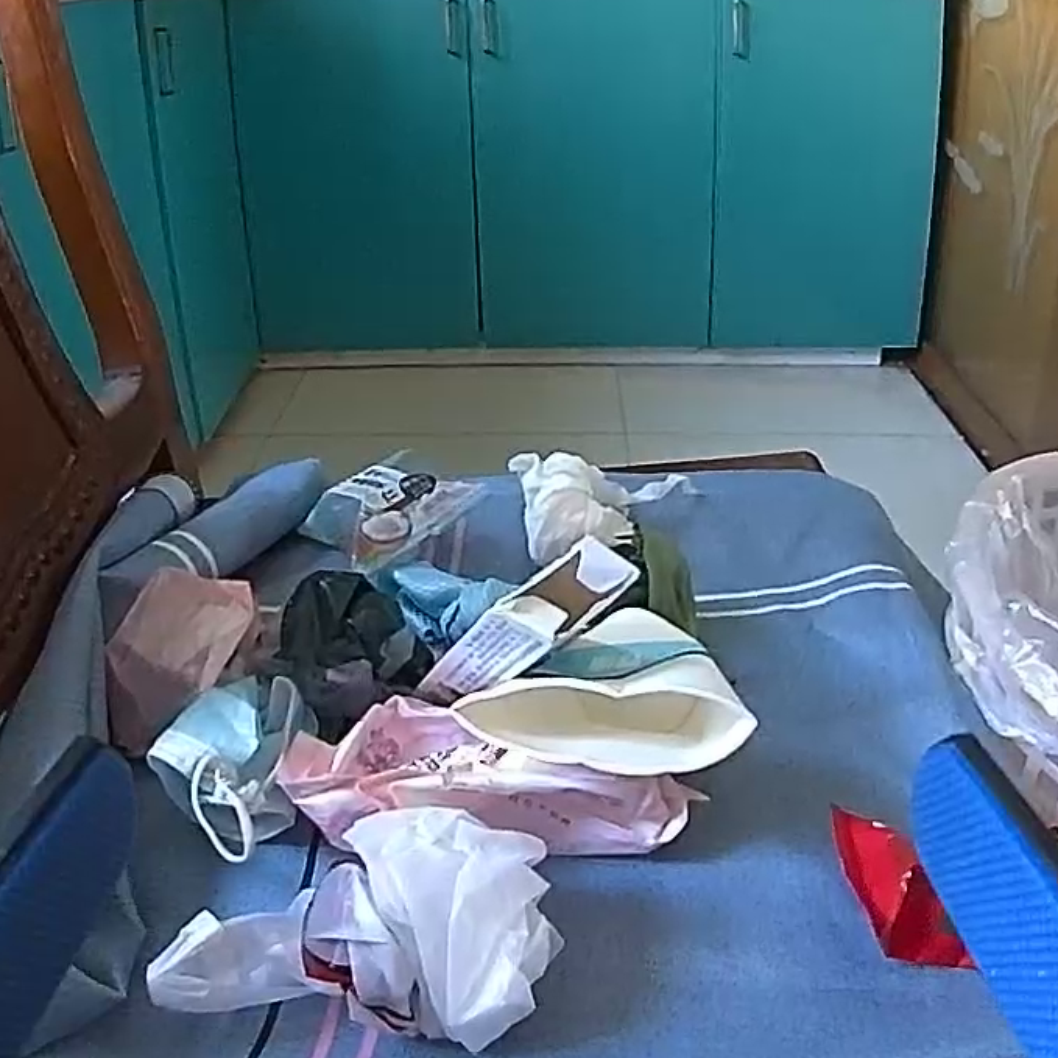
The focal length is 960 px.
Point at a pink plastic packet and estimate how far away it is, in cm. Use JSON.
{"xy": [449, 765], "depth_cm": 31.9}
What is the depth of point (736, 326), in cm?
176.3
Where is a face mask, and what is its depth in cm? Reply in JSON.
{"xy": [215, 758], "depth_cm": 31.5}
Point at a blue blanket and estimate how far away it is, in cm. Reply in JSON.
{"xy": [717, 983], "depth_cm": 27.7}
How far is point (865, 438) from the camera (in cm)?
156.2
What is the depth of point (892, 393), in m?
1.701
